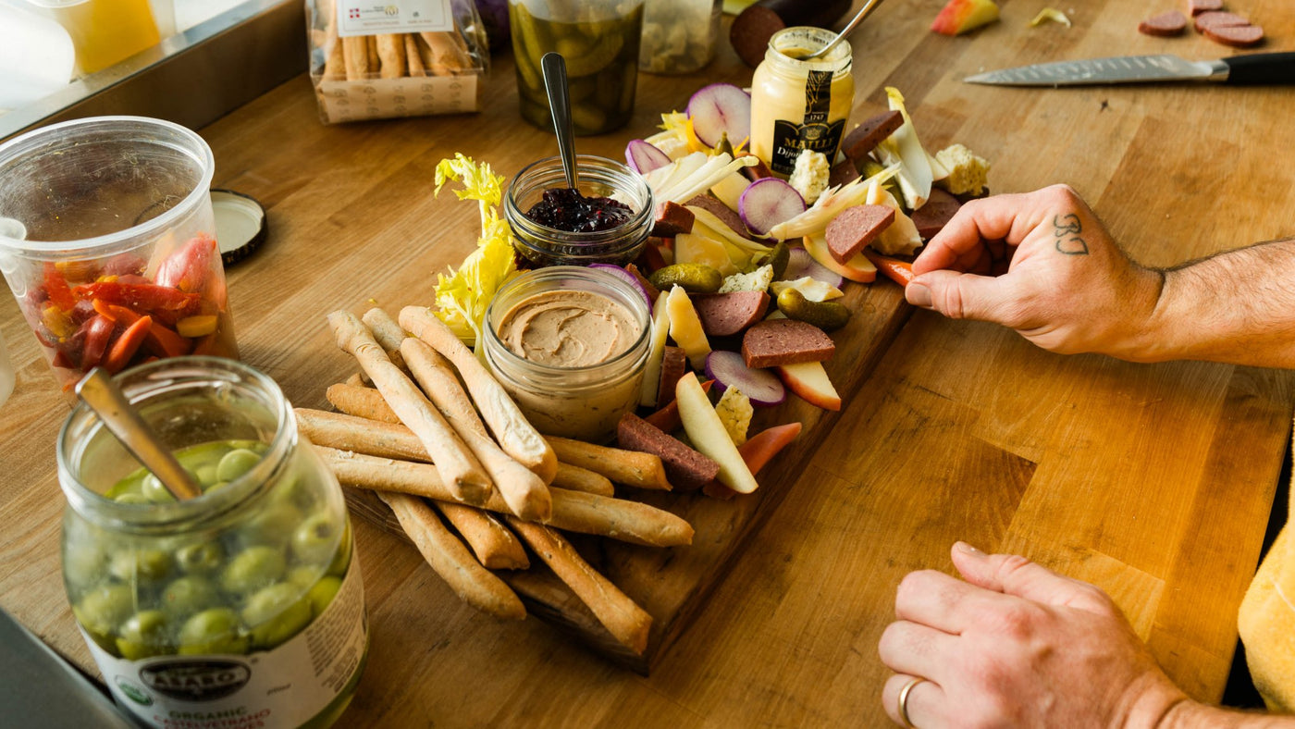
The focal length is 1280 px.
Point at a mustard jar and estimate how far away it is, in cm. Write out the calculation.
Location: (800, 97)
Endpoints: (780, 174), (819, 29)
Size in the image = √((819 - 780)² + (174 - 29)²) = 150 px
Actual size ≈ 9.3 cm
Depth = focal length × actual size / size in the image = 1280 × 9.3 / 150 = 79.4 cm
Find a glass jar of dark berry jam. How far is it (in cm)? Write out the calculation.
Location: (580, 216)
Endpoints: (504, 211), (653, 216)
Size in the image = √((653 - 504)² + (216 - 211)²) = 149 px
Actual size ≈ 8.0 cm
Depth = focal length × actual size / size in the image = 1280 × 8.0 / 149 = 68.7 cm
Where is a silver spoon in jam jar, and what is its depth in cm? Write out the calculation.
Location: (561, 112)
Endpoints: (550, 52), (573, 190)
Size in the image = √((573 - 550)² + (190 - 52)²) = 140 px
Actual size ≈ 7.9 cm
Depth = focal length × actual size / size in the image = 1280 × 7.9 / 140 = 72.2 cm
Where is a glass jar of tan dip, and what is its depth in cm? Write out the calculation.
Location: (570, 349)
Endpoints: (535, 271), (609, 438)
Size in the image = √((609 - 535)² + (438 - 271)²) = 183 px
Actual size ≈ 8.7 cm
Depth = focal length × actual size / size in the image = 1280 × 8.7 / 183 = 60.9 cm
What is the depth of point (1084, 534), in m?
0.634
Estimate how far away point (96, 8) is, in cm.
78.9
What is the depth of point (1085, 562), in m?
0.621
